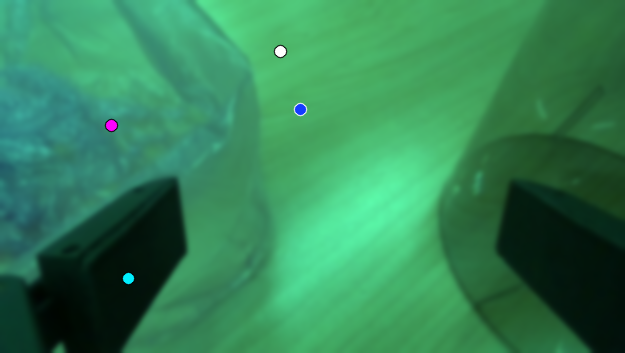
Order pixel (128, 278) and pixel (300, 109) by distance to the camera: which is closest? pixel (128, 278)
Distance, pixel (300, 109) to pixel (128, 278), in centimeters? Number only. 17.1
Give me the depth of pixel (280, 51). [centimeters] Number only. 25.0
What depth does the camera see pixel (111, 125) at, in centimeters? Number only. 20.6
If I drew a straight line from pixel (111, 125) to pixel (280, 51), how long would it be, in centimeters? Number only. 13.1
